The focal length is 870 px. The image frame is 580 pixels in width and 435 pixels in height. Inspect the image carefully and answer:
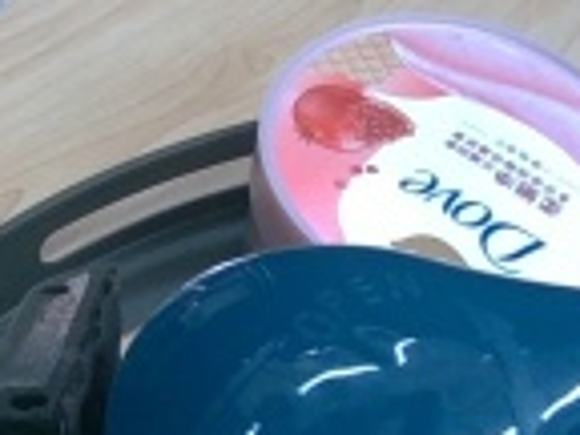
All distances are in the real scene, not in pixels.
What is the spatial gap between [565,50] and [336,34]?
16.0 centimetres

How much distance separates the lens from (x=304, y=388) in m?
0.075

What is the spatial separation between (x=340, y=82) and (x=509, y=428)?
0.161 m

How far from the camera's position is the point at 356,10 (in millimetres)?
363

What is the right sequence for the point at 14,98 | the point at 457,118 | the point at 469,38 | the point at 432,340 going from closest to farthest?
the point at 432,340 → the point at 457,118 → the point at 469,38 → the point at 14,98

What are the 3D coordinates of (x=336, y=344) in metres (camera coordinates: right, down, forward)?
(0.004, 0.011, 0.078)

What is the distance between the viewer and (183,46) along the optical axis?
13.18 inches

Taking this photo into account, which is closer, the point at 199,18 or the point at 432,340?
the point at 432,340

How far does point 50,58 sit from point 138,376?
263 millimetres

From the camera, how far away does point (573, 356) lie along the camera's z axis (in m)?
0.079

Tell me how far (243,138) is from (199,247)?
0.124 ft

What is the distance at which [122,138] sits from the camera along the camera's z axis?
0.302 meters

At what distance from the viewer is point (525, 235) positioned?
8.04 inches

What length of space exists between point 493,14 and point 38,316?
315mm

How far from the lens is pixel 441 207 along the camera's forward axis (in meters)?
0.206

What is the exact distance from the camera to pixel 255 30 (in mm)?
346

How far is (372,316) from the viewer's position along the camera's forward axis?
0.080m

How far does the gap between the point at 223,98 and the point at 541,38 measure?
135mm

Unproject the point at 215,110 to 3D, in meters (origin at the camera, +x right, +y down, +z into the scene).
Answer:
(-0.027, -0.038, 0.316)

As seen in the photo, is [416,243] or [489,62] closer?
[416,243]

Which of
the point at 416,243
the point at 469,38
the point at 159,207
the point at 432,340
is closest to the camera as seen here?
the point at 432,340

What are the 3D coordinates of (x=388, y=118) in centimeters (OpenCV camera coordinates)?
(2.3, -2.4, 22.1)

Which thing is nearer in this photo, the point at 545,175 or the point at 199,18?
the point at 545,175
